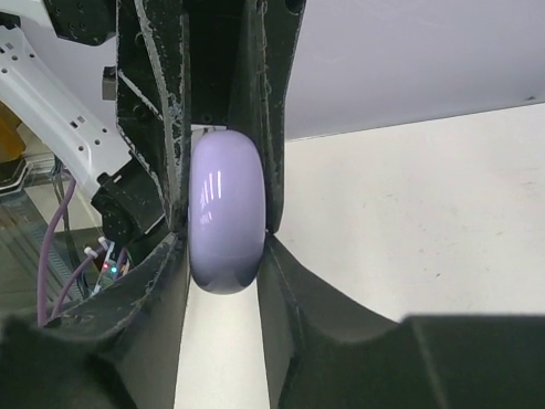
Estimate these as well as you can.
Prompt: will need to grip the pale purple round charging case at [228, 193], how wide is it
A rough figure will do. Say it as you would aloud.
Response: two centimetres

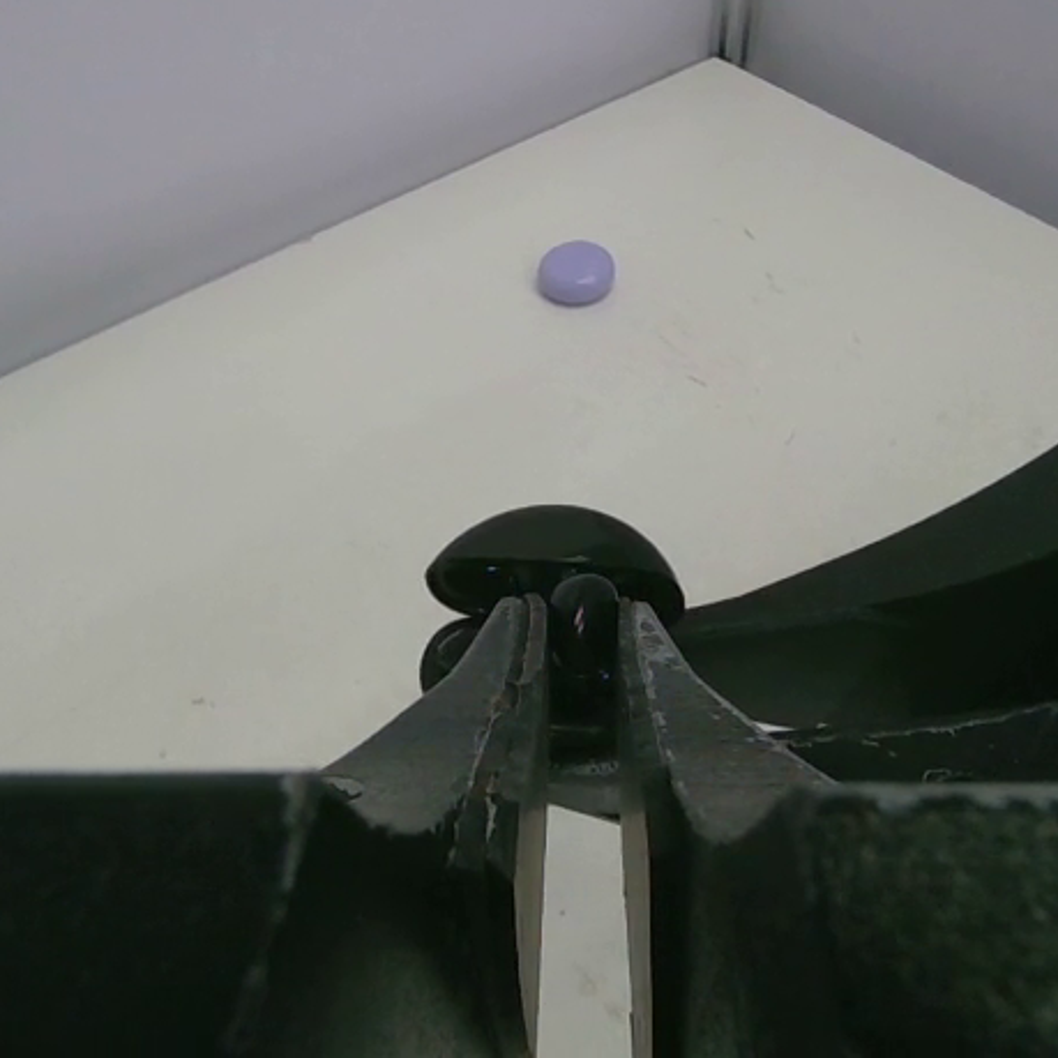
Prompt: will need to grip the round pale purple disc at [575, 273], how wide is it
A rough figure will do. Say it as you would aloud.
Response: five centimetres

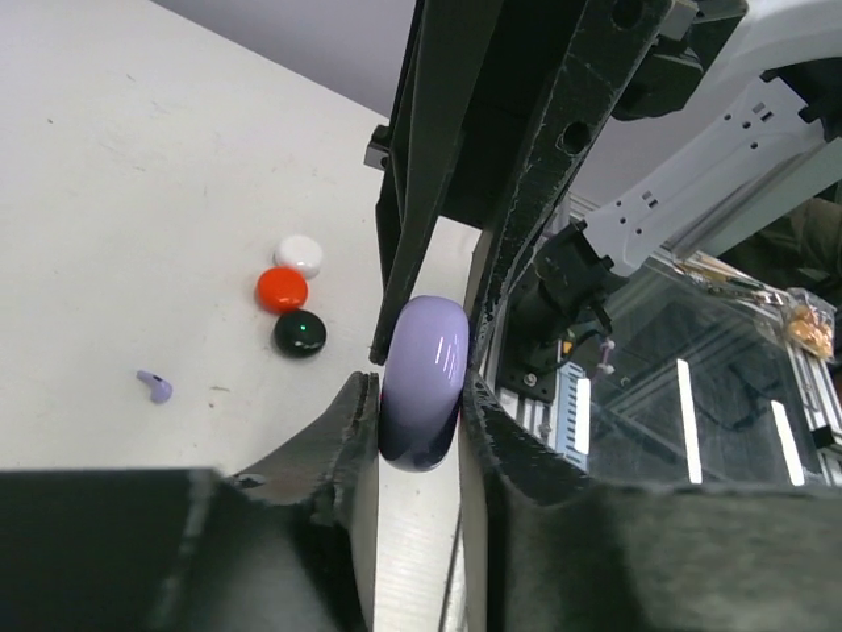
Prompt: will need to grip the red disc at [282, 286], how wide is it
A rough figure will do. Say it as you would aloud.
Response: five centimetres

